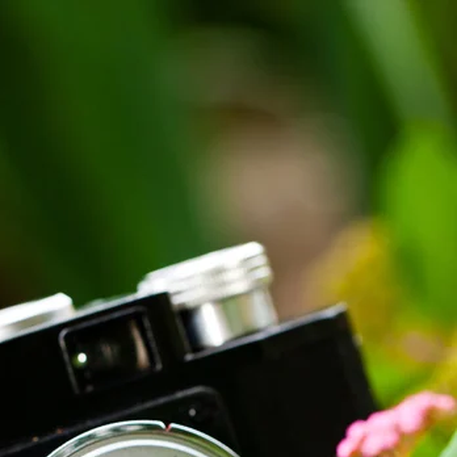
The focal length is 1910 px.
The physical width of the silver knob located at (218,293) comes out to 2.4 cm.
